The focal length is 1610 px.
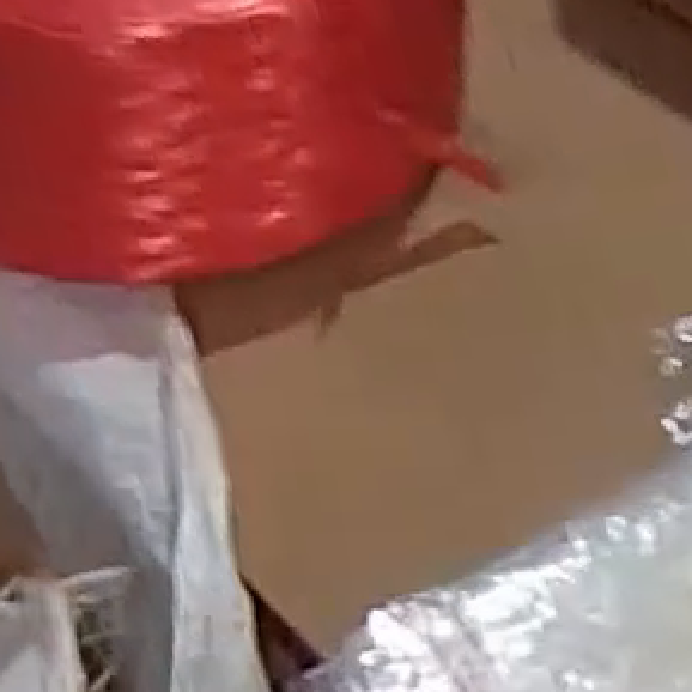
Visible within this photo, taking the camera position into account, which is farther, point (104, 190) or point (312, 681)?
point (104, 190)

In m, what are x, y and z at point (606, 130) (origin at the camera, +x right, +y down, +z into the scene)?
(0.116, -0.096, 0.711)

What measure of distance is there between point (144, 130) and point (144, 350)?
0.082 meters

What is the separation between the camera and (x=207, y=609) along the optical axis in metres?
0.545

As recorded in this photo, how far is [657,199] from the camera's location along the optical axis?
68.8 cm

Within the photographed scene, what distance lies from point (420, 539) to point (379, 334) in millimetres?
88

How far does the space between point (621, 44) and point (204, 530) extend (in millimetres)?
374

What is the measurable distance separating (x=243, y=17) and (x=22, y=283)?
150 mm

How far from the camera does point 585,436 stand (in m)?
0.629

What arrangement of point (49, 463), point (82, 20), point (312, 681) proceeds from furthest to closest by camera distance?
1. point (49, 463)
2. point (82, 20)
3. point (312, 681)

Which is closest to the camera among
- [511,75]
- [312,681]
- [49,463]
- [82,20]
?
[312,681]

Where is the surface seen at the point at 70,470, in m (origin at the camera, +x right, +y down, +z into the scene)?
(-0.105, 0.048, 0.628)

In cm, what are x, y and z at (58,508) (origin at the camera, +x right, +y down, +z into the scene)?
(-11.3, 6.4, 64.4)

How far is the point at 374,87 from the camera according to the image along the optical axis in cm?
60.9

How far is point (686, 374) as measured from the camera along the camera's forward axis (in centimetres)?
62.1

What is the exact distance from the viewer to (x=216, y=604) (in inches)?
21.58

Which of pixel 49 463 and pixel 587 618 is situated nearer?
pixel 587 618

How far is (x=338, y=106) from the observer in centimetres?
60.9

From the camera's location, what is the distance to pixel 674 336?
0.625 meters

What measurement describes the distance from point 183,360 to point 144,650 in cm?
11.5

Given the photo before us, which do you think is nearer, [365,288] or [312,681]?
[312,681]

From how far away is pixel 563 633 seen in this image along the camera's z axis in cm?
49.7

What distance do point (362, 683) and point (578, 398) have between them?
0.192 metres
